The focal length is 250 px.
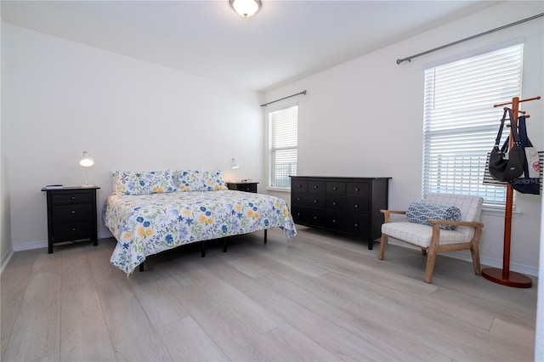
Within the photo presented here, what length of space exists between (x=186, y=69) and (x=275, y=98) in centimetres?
179

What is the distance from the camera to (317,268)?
2.55m

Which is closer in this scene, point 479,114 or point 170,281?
point 170,281

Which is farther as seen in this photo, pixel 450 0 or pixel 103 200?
pixel 103 200

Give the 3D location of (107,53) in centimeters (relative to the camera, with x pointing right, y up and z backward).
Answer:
(-236, 183, -361)

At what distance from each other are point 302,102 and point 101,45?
315 centimetres

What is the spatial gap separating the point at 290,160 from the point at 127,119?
2869 millimetres

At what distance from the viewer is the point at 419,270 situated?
2.50 metres

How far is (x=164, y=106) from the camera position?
4152mm

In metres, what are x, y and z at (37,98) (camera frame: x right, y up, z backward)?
(-2.93, 1.04, -3.14)

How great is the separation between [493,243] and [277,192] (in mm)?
3430

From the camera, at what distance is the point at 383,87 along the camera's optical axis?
346 centimetres

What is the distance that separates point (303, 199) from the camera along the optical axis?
407 centimetres

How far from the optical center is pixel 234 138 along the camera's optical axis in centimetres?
505

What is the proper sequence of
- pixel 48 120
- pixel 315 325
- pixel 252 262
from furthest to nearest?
pixel 48 120 > pixel 252 262 > pixel 315 325

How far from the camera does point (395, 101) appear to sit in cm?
334

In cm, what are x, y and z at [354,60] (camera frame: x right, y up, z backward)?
(124, 182, -379)

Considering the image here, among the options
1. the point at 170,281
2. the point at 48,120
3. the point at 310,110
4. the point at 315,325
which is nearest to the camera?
the point at 315,325

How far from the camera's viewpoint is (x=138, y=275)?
233cm

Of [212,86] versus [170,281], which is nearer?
[170,281]

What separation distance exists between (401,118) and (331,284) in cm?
236

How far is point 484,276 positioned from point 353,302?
1454mm

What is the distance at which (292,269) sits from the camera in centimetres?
250
